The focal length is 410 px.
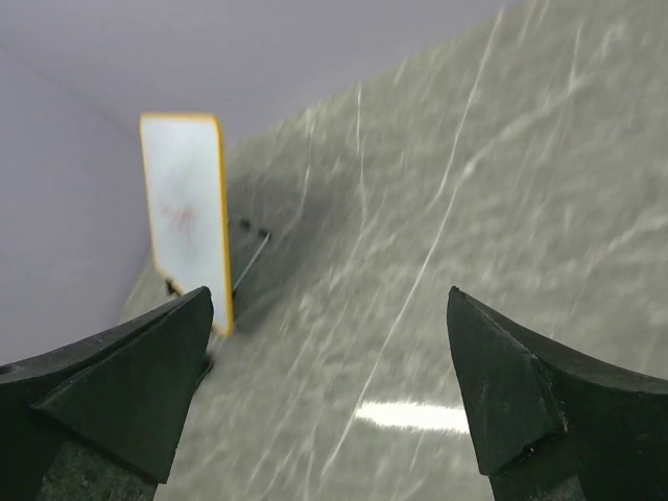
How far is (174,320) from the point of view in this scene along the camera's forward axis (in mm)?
118

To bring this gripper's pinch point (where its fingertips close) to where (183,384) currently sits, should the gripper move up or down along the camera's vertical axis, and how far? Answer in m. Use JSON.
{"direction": "down", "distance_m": 0.023}

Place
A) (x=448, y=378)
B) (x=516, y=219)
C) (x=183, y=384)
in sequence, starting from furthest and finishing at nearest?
(x=516, y=219), (x=448, y=378), (x=183, y=384)

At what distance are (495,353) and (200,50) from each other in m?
0.779

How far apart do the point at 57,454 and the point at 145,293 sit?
82.7 cm

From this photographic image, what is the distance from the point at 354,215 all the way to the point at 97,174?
2.142 feet

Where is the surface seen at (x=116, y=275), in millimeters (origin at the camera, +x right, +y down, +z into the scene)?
(-485, 57, 874)

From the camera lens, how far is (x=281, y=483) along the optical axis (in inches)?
16.10

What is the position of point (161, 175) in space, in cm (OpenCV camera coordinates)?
(-29.1, -11.6, 65.5)

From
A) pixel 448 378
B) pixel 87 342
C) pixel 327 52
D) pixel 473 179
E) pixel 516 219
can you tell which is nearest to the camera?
pixel 87 342

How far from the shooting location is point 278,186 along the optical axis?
2.309 ft

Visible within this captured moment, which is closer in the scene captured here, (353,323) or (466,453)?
(466,453)

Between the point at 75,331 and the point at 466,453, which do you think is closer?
the point at 466,453

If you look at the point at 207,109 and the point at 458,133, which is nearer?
the point at 458,133

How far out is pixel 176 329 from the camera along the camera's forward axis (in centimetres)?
12.0

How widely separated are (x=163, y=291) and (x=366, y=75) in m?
0.542

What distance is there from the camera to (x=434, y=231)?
17.63 inches

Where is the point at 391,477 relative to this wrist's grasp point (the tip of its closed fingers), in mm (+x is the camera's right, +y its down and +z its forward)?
(47, 176, 197)

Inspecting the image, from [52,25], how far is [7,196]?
0.320 m

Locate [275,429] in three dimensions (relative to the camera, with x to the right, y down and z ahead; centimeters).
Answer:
(-7.4, 19.8, 44.7)

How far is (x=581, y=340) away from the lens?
0.309 meters

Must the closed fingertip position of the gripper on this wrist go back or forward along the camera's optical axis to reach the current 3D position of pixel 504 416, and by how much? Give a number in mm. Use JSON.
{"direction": "back", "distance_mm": 55}

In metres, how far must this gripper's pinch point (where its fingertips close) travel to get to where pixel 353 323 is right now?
0.312

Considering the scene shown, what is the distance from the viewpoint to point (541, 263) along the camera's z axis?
14.09 inches

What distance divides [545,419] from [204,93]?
2.828 ft

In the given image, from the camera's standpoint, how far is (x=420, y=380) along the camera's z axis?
0.373m

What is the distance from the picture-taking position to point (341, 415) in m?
0.405
